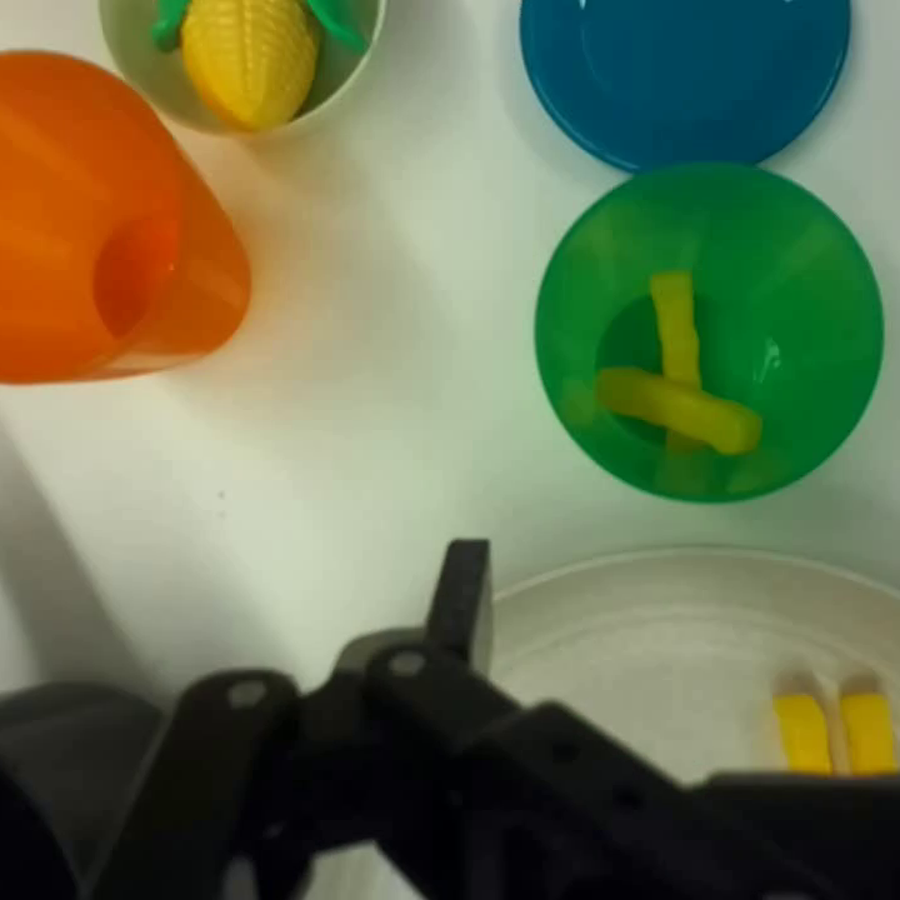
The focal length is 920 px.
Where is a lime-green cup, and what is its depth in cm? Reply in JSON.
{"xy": [716, 220], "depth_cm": 22.2}
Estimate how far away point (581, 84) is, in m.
0.273
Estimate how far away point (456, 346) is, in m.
0.280
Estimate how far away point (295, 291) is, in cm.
28.2
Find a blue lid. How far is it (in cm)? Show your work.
Pixel: (678, 79)
Endpoints: (533, 85), (834, 85)
Span in the image = 834 - 533 = 301 px
Actual span ≈ 8.8 cm
Depth = focal length · actual span / span in the image = 920 · 8.8 / 301 = 26.9 cm
